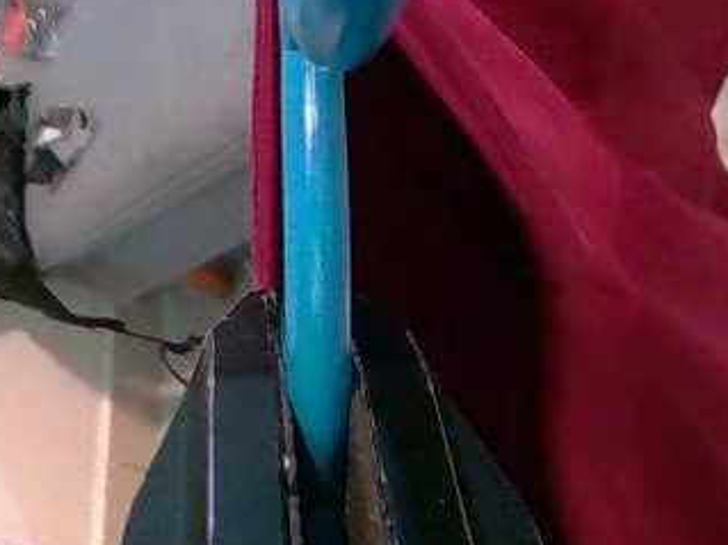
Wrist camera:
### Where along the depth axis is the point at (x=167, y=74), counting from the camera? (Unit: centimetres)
88.6 cm

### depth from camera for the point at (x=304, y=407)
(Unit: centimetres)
8.4 cm

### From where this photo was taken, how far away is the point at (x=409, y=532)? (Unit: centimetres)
7.2 cm

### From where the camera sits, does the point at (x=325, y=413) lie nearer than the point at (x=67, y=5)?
Yes

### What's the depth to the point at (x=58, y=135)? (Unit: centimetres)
95.2 cm

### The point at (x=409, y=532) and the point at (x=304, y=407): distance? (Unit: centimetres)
1.6 cm

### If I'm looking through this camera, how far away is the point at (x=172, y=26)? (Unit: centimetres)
91.0 cm

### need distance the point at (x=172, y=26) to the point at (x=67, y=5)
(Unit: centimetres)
24.6 cm

